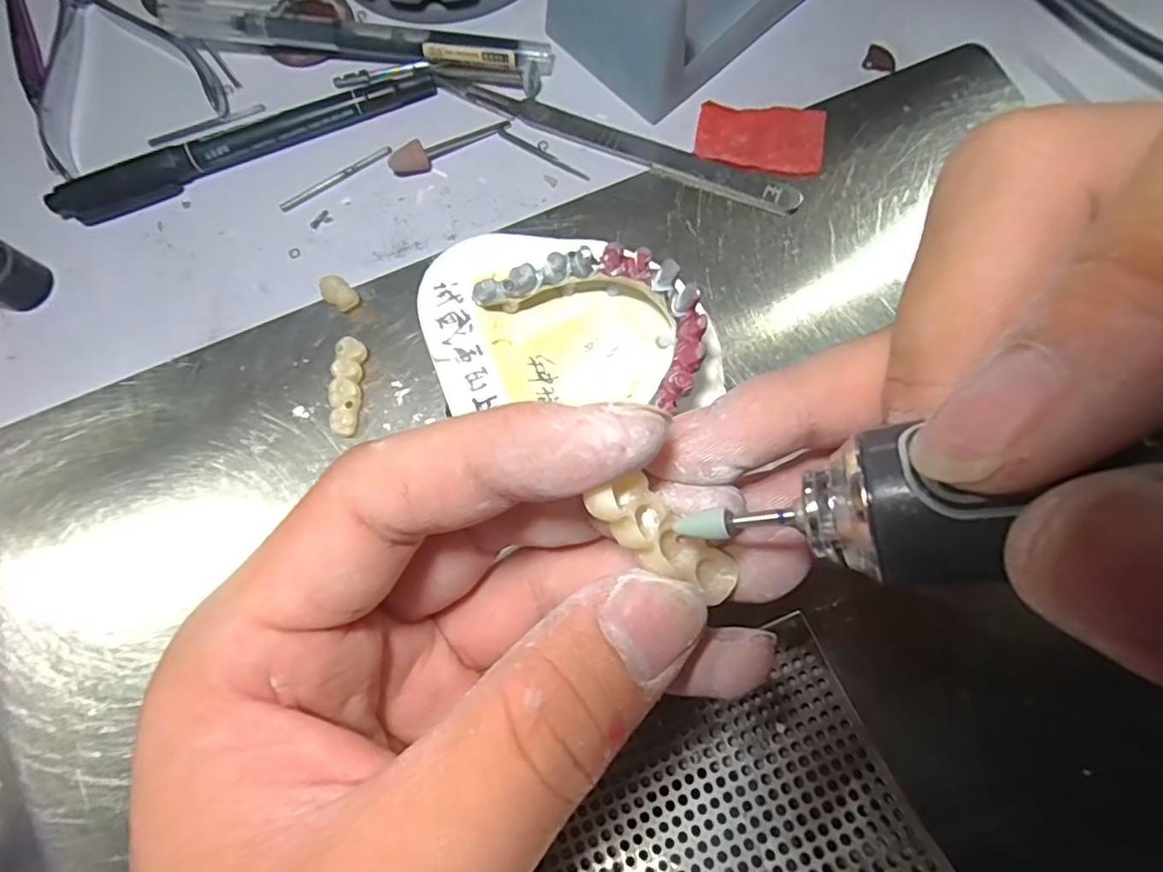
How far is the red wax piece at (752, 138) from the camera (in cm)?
20.9
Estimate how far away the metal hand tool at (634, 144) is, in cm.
21.2
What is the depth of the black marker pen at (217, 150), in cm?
21.6
